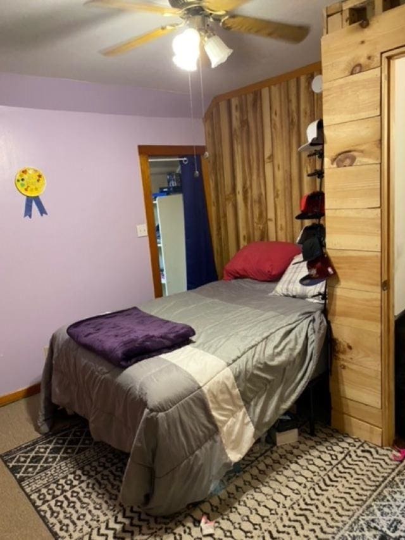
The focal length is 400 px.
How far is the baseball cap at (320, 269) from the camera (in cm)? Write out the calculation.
Endpoints: (299, 282), (333, 265)
Real span ≈ 20.5 cm
Apparent span = sqrt((333 - 299)^2 + (282 - 265)^2) = 38 px
Depth = focal length * real span / apparent span = 400 * 20.5 / 38 = 215.8 cm
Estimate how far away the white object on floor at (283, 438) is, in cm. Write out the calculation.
Endpoints: (272, 438), (298, 433)
Real span ≈ 15.3 cm
Apparent span = sqrt((298 - 272)^2 + (438 - 433)^2) = 26 px
Depth = focal length * real span / apparent span = 400 * 15.3 / 26 = 235.4 cm
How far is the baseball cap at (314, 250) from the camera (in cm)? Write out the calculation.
Endpoints: (312, 237), (312, 260)
Real span ≈ 12.9 cm
Apparent span = 260 - 237 = 23 px
Depth = focal length * real span / apparent span = 400 * 12.9 / 23 = 224.3 cm
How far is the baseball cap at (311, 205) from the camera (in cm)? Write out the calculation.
Endpoints: (295, 216), (324, 215)
Real span ≈ 16.3 cm
Apparent span = sqrt((324 - 295)^2 + (216 - 215)^2) = 29 px
Depth = focal length * real span / apparent span = 400 * 16.3 / 29 = 224.8 cm
